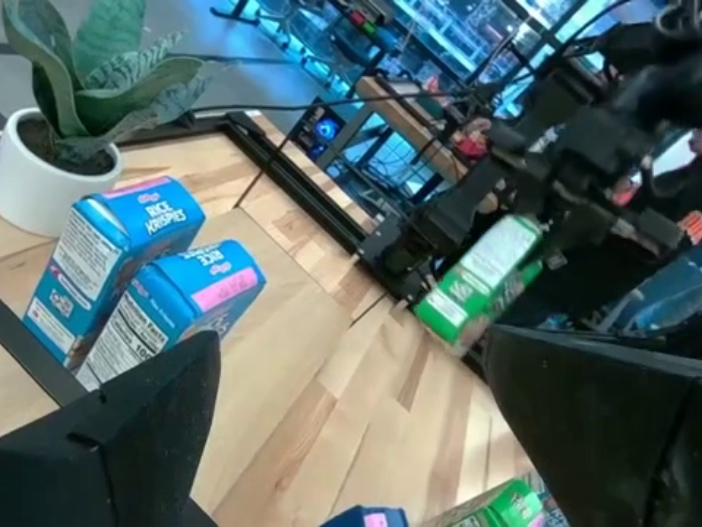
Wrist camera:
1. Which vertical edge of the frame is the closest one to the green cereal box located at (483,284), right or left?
right
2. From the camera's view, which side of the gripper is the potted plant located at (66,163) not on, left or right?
right
